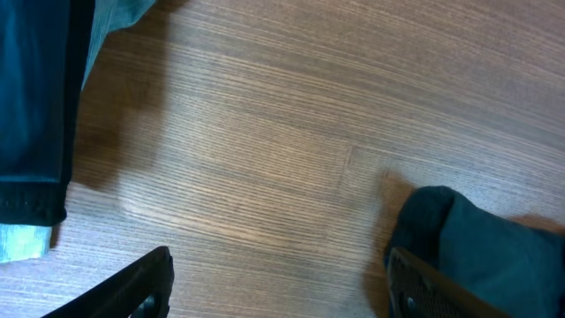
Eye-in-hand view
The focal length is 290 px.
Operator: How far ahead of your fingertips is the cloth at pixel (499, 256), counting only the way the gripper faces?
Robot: Approx. 10.2 centimetres.
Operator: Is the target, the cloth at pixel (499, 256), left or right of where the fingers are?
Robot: Right.
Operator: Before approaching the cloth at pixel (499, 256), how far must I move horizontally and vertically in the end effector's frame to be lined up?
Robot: 17.7 centimetres to the right, 10.0 centimetres down.
